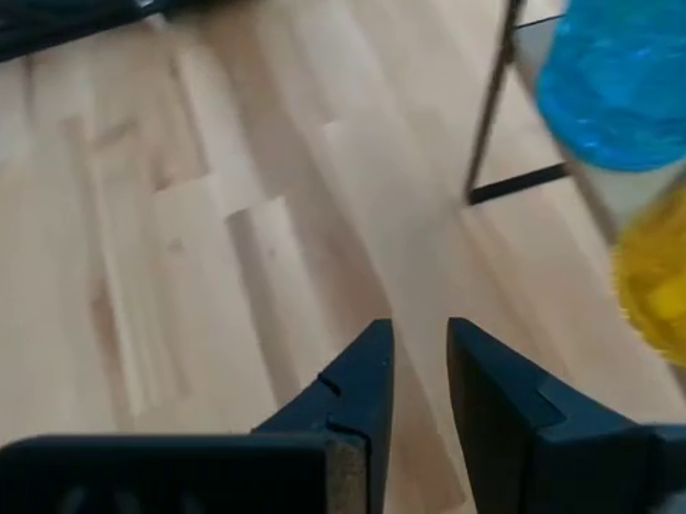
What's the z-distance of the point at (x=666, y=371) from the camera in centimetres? 26.7
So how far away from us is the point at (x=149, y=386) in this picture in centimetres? 30.5
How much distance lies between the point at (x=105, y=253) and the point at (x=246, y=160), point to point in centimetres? 12.1
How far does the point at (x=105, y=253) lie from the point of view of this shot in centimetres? 34.4
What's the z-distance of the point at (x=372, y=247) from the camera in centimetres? 32.1
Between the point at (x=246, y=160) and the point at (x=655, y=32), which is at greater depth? point at (x=246, y=160)
